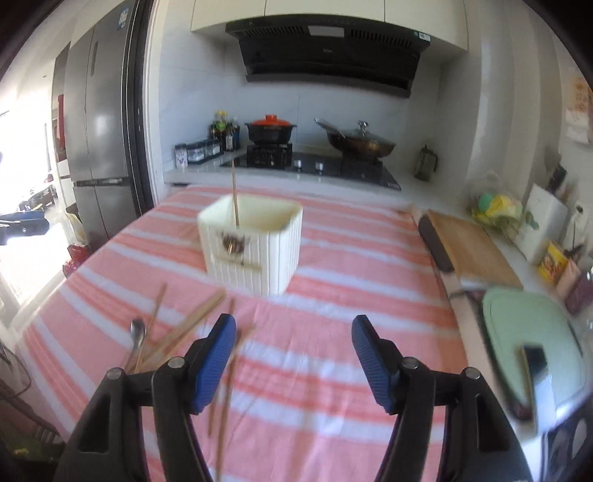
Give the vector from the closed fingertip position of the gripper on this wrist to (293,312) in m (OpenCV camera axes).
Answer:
(0.000, 0.056, 0.236)

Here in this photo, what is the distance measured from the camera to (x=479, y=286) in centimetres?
33.2

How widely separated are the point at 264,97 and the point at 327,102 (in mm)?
368

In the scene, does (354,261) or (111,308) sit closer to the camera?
(111,308)

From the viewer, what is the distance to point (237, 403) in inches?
9.23

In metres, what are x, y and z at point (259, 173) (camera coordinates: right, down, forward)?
(-0.124, -0.310, 0.811)

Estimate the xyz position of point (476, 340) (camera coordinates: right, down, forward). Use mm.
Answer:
(293, 134, 257)

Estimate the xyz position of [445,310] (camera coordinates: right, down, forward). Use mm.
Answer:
(305, 107, 372)

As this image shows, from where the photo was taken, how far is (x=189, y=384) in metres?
0.065

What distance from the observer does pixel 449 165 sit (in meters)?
0.796

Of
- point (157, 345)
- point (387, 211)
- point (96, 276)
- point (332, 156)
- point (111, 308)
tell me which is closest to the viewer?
point (157, 345)

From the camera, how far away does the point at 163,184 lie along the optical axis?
0.867 meters

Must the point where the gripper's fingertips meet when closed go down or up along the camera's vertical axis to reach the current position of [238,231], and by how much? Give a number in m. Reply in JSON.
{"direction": "up", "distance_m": 0.074}

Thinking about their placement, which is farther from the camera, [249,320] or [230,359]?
[249,320]

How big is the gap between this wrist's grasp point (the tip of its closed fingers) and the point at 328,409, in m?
0.191

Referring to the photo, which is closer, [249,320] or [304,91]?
[249,320]

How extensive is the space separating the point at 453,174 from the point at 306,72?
2.882 feet

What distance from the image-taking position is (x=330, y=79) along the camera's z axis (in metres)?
0.897

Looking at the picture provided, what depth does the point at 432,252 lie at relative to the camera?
493 mm

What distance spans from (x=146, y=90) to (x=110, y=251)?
2.174ft

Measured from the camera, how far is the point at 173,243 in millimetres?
503

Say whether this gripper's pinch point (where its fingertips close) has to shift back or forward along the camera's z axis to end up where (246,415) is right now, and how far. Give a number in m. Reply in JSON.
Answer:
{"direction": "forward", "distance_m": 0.094}

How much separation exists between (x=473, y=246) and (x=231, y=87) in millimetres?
1437

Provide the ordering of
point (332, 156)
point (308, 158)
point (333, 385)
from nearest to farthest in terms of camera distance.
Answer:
point (333, 385) < point (308, 158) < point (332, 156)

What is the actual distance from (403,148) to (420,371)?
4.365 feet

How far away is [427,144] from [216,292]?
1298 mm

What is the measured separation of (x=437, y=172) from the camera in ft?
3.019
